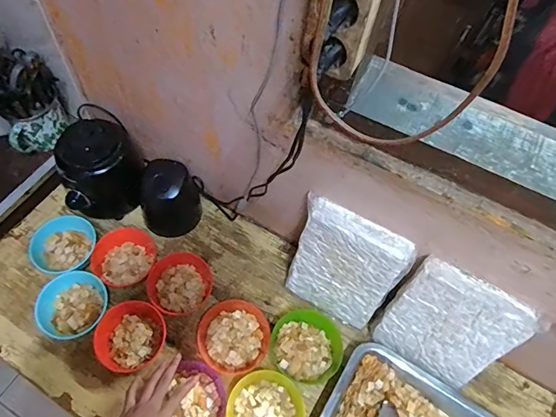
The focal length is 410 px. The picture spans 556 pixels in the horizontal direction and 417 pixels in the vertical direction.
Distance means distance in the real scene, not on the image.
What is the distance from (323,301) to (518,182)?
0.373m

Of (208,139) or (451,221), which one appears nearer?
(451,221)

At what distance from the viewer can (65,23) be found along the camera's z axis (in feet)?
2.030

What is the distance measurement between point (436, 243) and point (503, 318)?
0.128 m

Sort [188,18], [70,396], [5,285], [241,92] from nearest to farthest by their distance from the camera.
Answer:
[188,18] → [241,92] → [70,396] → [5,285]

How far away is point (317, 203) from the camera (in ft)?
2.015

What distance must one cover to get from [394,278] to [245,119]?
0.319 m

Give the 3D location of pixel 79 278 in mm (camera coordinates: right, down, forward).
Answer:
(-335, 118, 670)

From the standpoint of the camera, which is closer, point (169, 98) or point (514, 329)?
point (514, 329)

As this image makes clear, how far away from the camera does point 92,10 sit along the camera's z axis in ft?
1.843

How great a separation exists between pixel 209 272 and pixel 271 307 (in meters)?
0.128

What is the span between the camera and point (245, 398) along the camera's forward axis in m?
0.636

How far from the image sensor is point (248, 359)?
2.211 ft

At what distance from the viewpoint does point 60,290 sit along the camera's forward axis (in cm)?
65.7

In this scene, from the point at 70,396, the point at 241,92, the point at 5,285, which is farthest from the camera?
the point at 5,285

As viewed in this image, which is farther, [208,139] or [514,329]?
[208,139]

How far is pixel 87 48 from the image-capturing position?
25.36 inches

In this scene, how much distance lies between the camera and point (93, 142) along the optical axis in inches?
26.73

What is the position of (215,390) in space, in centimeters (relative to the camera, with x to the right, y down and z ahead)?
(-10.0, 28.9, 64.5)

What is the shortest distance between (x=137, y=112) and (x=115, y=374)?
17.80 inches

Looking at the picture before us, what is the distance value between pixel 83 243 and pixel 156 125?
9.81 inches

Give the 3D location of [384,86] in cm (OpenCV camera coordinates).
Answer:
(13.0, -15.0, 50.7)

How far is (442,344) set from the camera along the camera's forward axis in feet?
2.106
